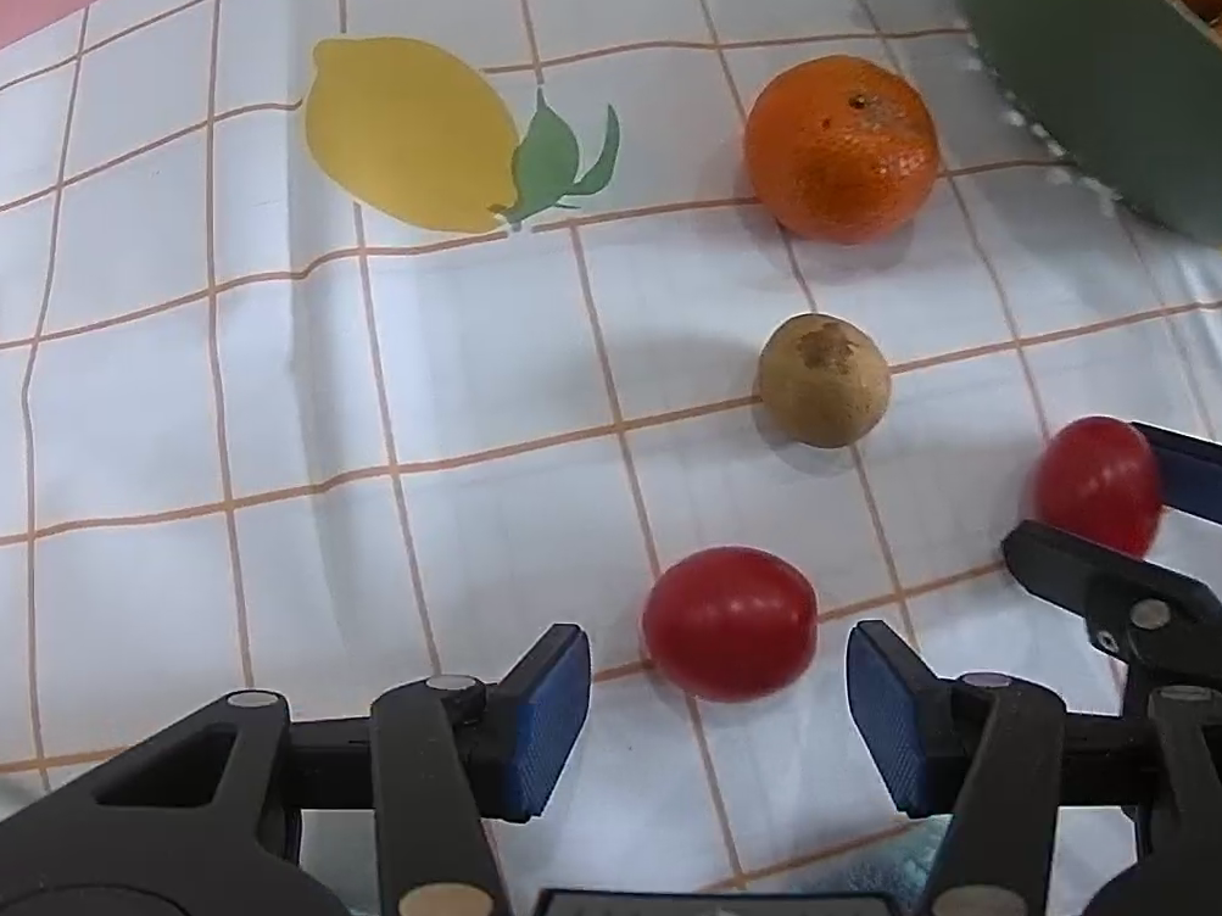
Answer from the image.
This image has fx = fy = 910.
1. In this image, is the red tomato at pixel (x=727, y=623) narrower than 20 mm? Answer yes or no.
No.
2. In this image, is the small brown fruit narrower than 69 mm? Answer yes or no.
Yes.
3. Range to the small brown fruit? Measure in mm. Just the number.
180
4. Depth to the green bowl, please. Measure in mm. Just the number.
181
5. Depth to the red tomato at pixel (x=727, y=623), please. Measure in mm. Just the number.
163
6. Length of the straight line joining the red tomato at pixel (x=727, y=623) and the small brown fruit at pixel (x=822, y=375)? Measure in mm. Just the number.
52
